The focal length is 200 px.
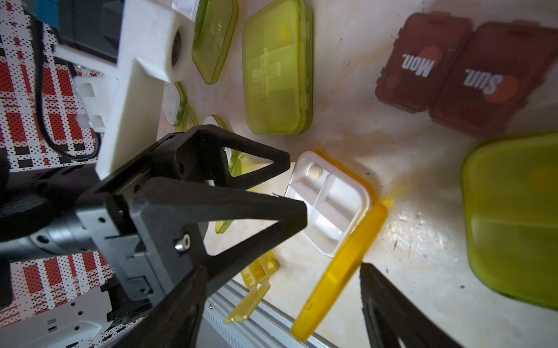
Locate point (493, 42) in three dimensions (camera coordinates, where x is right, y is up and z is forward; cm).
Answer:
(8.6, 4.8, 7.8)

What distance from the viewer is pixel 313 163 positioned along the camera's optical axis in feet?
0.58

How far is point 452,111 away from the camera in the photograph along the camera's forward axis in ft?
0.30

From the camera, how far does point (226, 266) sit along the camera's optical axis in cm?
10.7

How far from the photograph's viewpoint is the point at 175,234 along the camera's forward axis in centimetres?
8.6

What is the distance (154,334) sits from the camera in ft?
0.21

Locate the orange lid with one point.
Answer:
(341, 259)

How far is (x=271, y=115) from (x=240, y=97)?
8.2 cm

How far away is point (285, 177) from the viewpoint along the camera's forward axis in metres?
0.20

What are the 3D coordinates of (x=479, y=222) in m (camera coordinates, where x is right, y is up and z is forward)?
(0.095, -0.023, 0.093)

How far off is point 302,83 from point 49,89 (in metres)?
0.78

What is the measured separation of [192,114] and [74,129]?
526 mm

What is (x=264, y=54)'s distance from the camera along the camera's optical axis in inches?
6.52

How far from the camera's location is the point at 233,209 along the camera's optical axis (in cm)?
9.4

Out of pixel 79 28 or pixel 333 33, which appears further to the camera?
pixel 333 33

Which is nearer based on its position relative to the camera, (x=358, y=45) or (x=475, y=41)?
(x=475, y=41)

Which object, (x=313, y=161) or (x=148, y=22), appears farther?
(x=313, y=161)

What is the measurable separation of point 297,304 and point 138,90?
0.768ft
